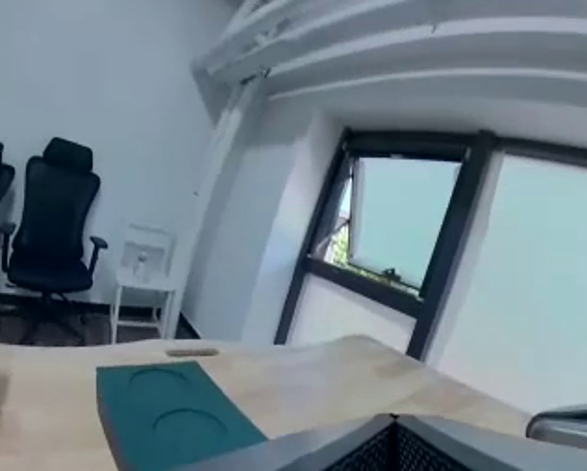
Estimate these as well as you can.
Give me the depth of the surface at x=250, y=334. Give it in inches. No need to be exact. 69
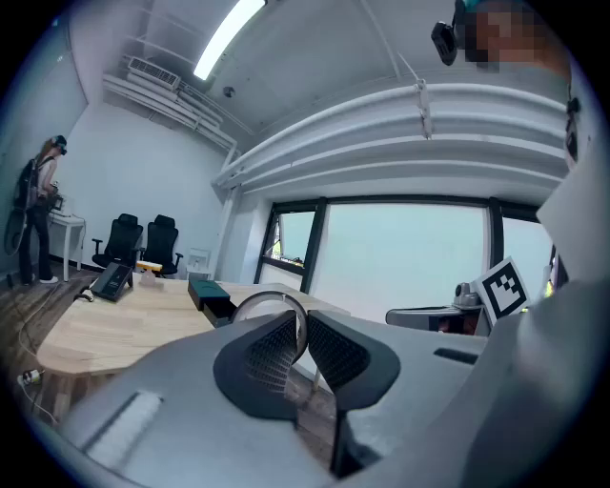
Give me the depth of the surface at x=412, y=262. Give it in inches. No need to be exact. 42
